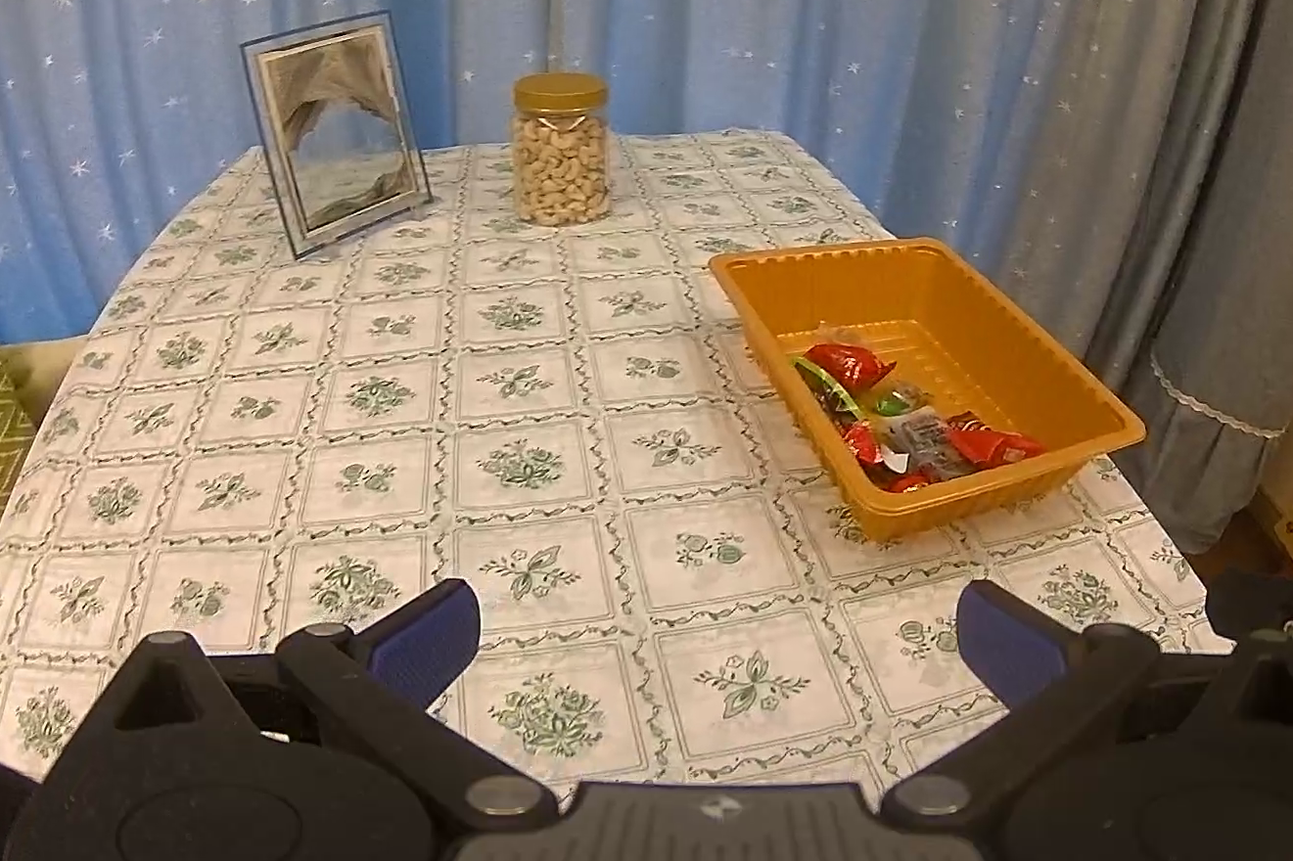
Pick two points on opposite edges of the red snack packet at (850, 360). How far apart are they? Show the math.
Physical size ≈ 4.5 cm
Opposite edges: (827, 342), (877, 381)
Apparent size = √((877 − 827)² + (381 − 342)²) = 63 px
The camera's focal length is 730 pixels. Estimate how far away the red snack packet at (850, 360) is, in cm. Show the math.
Distance from the camera = focal length × physical size ÷ apparent size = 730 × 4.5 ÷ 63 = 52.1 cm
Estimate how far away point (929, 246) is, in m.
0.586
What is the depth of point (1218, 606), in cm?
15.4
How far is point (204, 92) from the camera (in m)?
0.742
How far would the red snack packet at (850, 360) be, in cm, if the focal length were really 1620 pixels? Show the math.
Distance from the camera = focal length × physical size ÷ apparent size = 1620 × 4.5 ÷ 63 = 115.7 cm
